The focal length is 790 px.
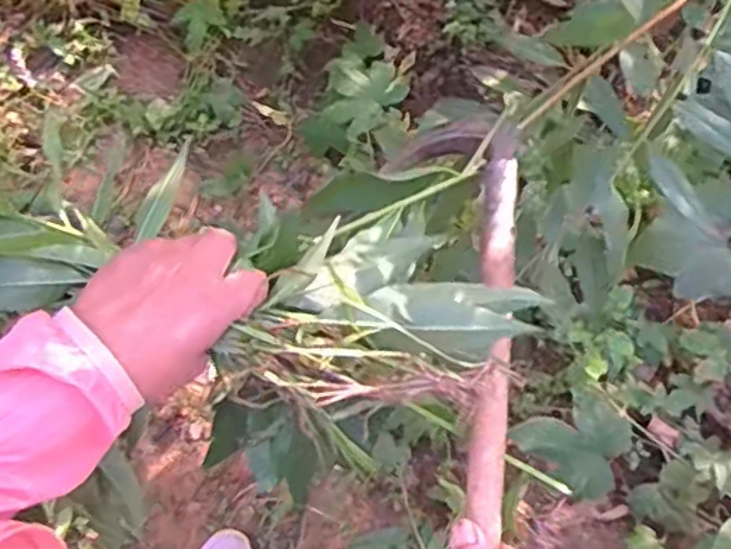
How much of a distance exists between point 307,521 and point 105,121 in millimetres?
890

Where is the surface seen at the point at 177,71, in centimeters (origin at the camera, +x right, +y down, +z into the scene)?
(-40.6, -43.8, 169.3)

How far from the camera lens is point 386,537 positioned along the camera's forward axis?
139.5 cm

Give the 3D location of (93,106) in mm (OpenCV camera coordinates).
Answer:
(-554, -343, 1591)

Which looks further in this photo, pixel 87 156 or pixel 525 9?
pixel 525 9

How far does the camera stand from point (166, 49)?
66.44 inches

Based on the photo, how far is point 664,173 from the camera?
73.5 cm

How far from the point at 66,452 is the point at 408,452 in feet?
3.47

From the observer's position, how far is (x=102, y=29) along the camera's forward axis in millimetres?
1623

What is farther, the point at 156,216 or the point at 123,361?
the point at 156,216

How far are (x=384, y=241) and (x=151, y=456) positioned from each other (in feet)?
3.28

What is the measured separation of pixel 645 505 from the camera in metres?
1.40

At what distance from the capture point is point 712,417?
4.764 ft

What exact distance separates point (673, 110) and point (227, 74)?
113.9 centimetres

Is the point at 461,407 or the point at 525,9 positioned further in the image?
the point at 525,9

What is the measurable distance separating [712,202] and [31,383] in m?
1.29

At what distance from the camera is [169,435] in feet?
4.63

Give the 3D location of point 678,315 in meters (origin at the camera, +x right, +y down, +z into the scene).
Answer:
(0.589, 0.077, 1.524)

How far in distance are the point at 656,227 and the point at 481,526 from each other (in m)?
1.09

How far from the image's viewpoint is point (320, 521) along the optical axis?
1.39 metres

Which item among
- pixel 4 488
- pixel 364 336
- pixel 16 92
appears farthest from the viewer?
pixel 16 92

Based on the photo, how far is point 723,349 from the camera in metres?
1.42

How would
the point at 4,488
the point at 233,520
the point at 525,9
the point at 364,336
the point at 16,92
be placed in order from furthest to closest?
1. the point at 525,9
2. the point at 16,92
3. the point at 233,520
4. the point at 364,336
5. the point at 4,488
